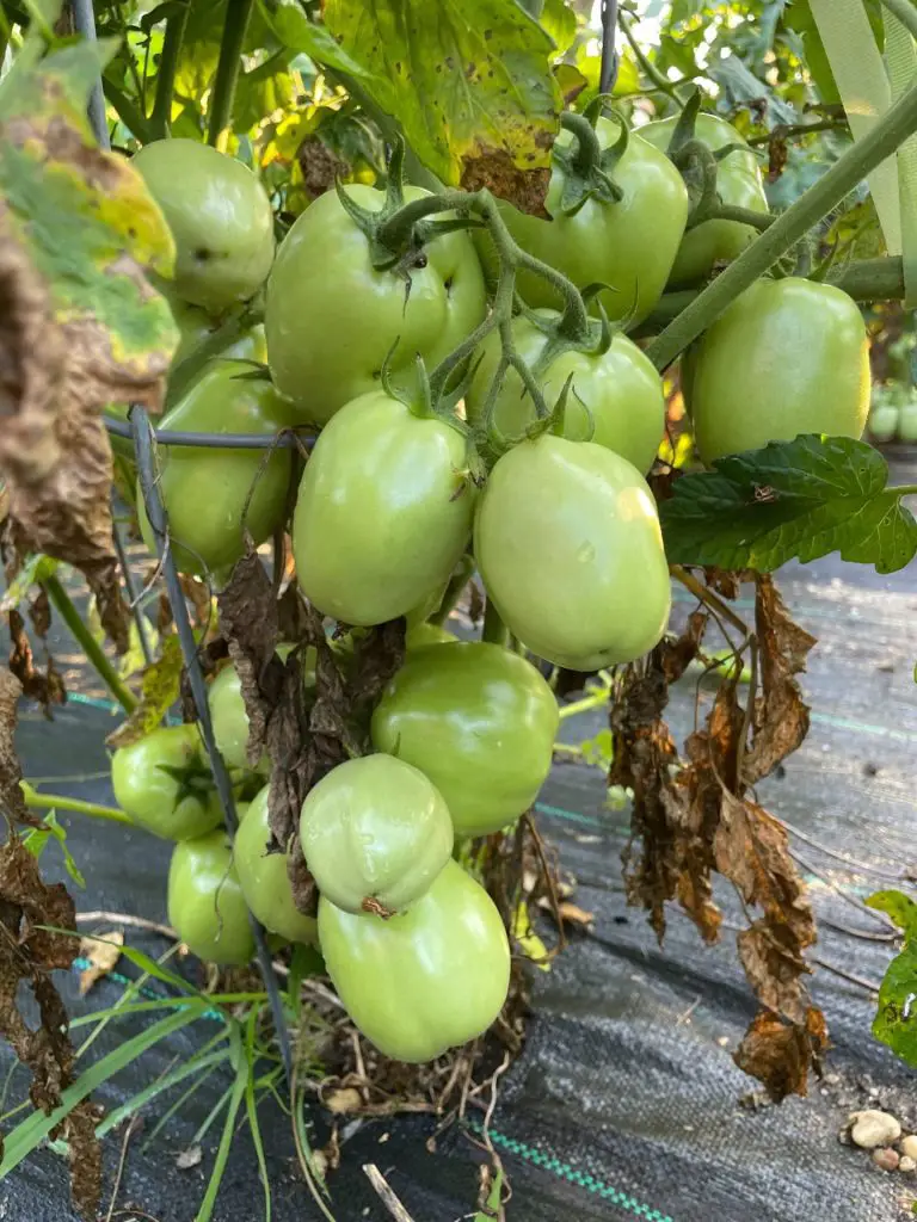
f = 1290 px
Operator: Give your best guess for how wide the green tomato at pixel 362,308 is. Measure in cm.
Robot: It's about 5.8cm across.
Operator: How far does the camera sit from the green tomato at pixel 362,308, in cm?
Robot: It's 32.3cm away.
